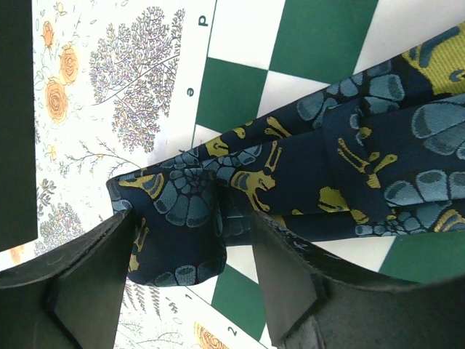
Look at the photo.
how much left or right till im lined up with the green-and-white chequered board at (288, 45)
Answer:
Right: 0.044m.
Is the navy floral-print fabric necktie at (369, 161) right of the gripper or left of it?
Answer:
Right.
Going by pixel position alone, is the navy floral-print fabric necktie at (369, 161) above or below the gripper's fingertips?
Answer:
Above.
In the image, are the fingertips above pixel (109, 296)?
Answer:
Yes.
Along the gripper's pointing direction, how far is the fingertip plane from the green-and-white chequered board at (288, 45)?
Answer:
Around 0.052m.
